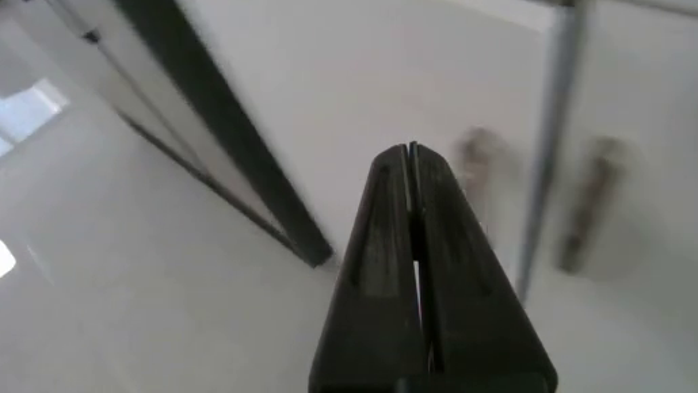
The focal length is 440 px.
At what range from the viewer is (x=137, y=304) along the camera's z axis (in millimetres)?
1169

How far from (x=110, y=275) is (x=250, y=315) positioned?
1.497 feet

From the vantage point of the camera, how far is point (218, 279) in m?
1.13

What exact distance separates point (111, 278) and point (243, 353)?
18.67 inches

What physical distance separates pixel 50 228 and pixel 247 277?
72.2cm

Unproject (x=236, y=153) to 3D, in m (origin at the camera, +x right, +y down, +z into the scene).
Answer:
(-0.181, -0.069, 0.726)

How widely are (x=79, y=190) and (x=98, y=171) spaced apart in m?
0.08

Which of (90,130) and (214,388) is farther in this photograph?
(90,130)

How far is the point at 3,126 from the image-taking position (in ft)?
5.74

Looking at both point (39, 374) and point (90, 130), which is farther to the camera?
point (90, 130)

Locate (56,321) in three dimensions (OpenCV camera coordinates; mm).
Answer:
(-766, 328, 1217)

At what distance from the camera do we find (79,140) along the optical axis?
158.5 cm

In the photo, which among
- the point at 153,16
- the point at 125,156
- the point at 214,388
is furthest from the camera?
the point at 125,156

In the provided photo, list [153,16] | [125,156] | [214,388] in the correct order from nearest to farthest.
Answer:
[153,16] < [214,388] < [125,156]

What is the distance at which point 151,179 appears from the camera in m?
1.39

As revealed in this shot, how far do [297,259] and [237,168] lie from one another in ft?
1.32

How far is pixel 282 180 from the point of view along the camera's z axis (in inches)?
32.87

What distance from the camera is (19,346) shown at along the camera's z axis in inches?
47.81

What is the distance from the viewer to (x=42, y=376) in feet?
3.77

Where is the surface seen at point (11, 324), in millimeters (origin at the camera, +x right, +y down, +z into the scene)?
(-906, 344, 1259)

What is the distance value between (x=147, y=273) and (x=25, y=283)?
1.307 ft

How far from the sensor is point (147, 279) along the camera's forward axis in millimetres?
1199
